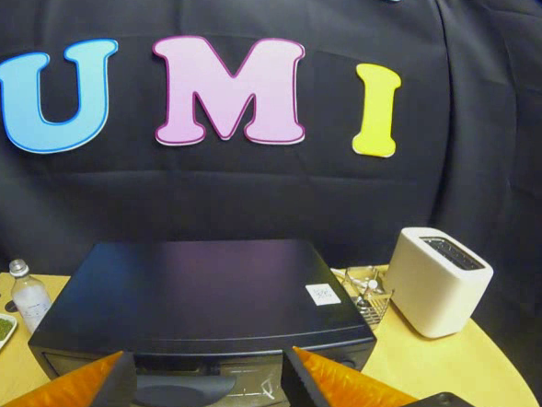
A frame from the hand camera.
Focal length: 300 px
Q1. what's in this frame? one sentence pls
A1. A gripper with orange fingers is in front of a black appliance on a table, with a bottle and a white device beside it and colorful letters on a dark curtain behind.

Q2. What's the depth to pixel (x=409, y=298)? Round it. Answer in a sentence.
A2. The distance from the camera to pixel (x=409, y=298) is 20 inches.

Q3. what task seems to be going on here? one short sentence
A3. The gripper seems to be reaching toward the front of the black appliance, maybe to open or close it.

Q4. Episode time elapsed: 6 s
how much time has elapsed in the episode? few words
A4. 6 seconds

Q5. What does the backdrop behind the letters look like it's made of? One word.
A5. Fabric

